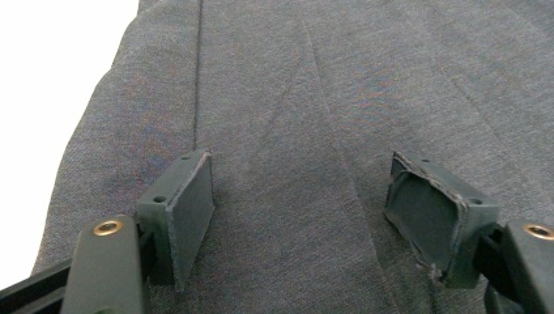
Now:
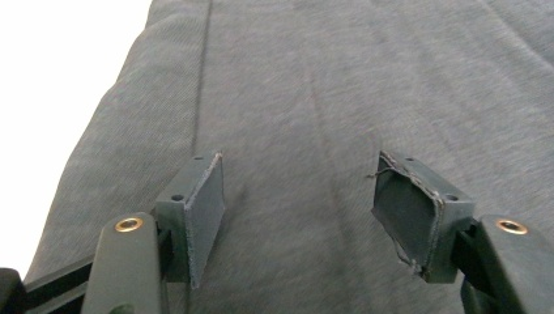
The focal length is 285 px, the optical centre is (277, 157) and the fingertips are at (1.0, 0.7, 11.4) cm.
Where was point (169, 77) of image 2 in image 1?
[165, 59]
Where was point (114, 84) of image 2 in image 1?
[111, 67]
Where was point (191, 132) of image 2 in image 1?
[191, 113]
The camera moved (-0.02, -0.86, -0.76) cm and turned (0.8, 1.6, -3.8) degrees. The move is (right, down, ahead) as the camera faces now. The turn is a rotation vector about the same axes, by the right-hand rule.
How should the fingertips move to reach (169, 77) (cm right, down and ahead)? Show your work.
In image 1: (165, 59)
Lens distortion: small
Corrected for the turn = (165, 59) rotated by (-0.8, -1.6, 3.8) degrees = (163, 55)
Disparity in y = 55 - 77 = -22 px
Pixels from centre = 55 - 157 = -102 px
Depth = (focal length * move down - pixels from centre * move ahead) / disparity = (285 * (-0.86) - (-102) * (-0.76)) / (-22) = (-245.1 - 77.52) / (-22) = -322.62 / (-22) = 14.7 cm
Right of the camera = (x - centre x) * depth / focal length = (169 - 277) * 14.7 / 285 = -5.6 cm
Down from the camera = (y - centre y) * depth / focal length = (77 - 157) * 14.7 / 285 = -4.1 cm
From the fingertips = (right, down, depth) - fingertips = (-5.6, -4.1, 14.7) - (1.0, 0.7, 11.4) = (-6.6, -4.8, 3.3) cm
Between the fingers? no
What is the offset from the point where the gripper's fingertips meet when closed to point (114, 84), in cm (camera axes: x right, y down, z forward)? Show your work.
In image 1: (111, 67)
Lens distortion: small
Corrected for the turn = (111, 67) rotated by (-0.8, -1.6, 3.8) degrees = (107, 59)
Disparity in y = 59 - 84 = -25 px
Pixels from centre = 59 - 157 = -98 px
Depth = (focal length * move down - pixels from centre * move ahead) / disparity = (285 * (-0.86) - (-98) * (-0.76)) / (-25) = (-245.1 - 74.48) / (-25) = -319.58 / (-25) = 12.8 cm
Right of the camera = (x - centre x) * depth / focal length = (114 - 277) * 12.8 / 285 = -7.3 cm
Down from the camera = (y - centre y) * depth / focal length = (84 - 157) * 12.8 / 285 = -3.3 cm
From the fingertips = (right, down, depth) - fingertips = (-7.3, -3.3, 12.8) - (1.0, 0.7, 11.4) = (-8.3, -4.0, 1.4) cm
Between the fingers? no
